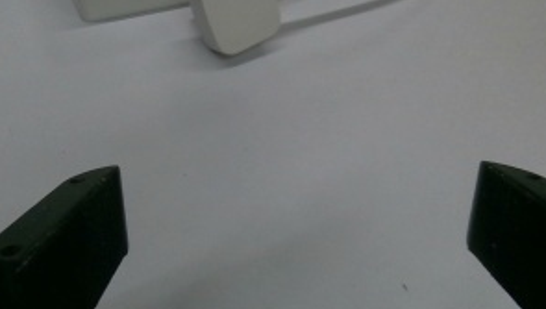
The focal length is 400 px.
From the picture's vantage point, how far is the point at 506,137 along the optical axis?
191mm

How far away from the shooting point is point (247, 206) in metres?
0.147

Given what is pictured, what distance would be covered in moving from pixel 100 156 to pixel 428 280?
0.128 meters

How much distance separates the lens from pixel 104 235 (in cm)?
8.6

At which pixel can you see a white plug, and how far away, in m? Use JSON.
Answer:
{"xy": [234, 2], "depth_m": 0.178}

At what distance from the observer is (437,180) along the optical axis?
0.169m

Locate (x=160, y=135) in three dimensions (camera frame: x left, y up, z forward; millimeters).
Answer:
(46, 7, 161)

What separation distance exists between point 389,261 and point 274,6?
0.407 feet

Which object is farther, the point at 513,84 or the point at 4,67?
the point at 513,84

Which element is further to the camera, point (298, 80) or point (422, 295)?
point (298, 80)

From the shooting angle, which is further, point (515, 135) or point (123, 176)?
point (515, 135)

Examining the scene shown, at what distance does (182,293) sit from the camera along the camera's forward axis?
0.125 metres

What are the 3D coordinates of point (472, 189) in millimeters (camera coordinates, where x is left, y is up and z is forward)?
(-83, -15, 169)

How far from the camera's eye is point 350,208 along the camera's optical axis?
0.506ft

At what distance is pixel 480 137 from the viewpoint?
188 millimetres

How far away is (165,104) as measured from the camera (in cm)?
17.1

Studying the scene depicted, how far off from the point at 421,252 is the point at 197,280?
81 mm

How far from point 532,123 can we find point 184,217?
0.173 meters
